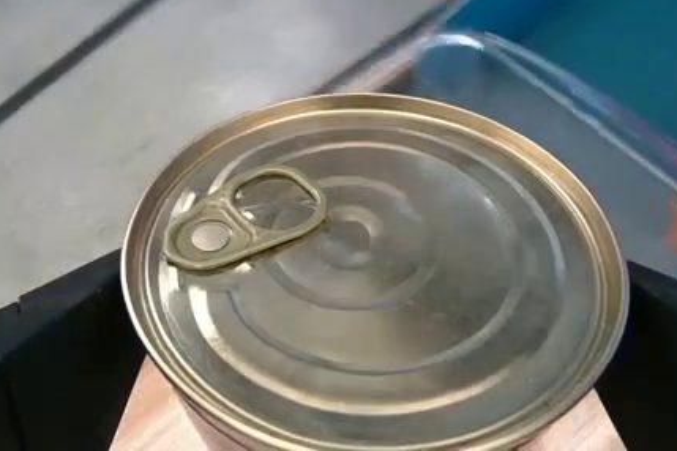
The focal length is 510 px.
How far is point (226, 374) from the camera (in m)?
0.073
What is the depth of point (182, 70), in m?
1.376
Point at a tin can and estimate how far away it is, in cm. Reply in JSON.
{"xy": [374, 276], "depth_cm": 8.3}
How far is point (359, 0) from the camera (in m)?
1.406
